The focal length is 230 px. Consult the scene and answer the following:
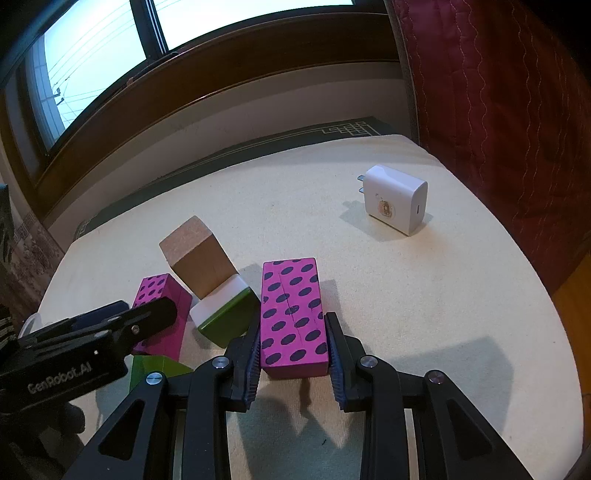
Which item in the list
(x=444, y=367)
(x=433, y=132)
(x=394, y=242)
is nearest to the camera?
(x=444, y=367)

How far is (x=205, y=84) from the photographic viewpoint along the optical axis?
28.9 centimetres

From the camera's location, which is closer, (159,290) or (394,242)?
(159,290)

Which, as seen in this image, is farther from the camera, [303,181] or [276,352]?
[303,181]

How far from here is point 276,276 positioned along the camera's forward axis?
12.3 cm

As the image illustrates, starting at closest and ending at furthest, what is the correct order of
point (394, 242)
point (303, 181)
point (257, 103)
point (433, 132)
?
point (394, 242) → point (303, 181) → point (433, 132) → point (257, 103)

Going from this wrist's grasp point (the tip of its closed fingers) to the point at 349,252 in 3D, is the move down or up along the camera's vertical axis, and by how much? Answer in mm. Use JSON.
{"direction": "up", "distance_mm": 42}

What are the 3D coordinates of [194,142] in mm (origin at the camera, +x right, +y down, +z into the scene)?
(-204, -234, 376)

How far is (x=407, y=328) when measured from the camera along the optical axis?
4.49 inches

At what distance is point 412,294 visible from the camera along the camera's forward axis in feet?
0.416

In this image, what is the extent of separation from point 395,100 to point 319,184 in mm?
311

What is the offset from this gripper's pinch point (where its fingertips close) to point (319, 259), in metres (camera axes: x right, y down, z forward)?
(0.014, -0.037, 0.033)

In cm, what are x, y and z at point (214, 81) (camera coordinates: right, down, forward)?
(-14.6, -31.5, 28.9)

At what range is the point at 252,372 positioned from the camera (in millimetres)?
79

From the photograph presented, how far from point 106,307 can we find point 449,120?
16.09 inches

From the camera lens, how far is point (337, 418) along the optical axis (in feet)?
0.301

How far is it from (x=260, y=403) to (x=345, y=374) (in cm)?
6.0

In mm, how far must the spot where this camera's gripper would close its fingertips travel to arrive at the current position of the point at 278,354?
37

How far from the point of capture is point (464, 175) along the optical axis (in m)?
0.235

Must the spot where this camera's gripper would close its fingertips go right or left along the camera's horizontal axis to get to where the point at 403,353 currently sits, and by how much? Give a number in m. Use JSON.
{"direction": "right", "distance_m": 0.055}

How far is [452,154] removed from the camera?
0.797 ft

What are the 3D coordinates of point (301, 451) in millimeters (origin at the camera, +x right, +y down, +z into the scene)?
(2, 93, 83)

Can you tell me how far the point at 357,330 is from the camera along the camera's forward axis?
0.122 m

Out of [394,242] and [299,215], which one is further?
[299,215]

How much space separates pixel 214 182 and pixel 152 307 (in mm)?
229

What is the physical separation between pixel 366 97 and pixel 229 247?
38.2cm

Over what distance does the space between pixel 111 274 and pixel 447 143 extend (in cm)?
48.8
